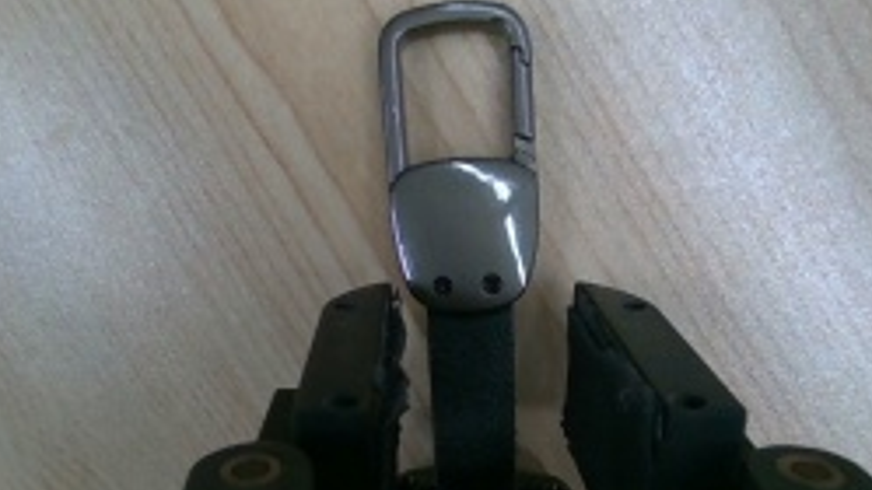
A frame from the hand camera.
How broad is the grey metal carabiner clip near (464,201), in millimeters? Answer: Around 21 mm, I'd say.
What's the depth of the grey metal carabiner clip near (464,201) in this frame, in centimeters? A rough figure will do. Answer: I'd say 10 cm.
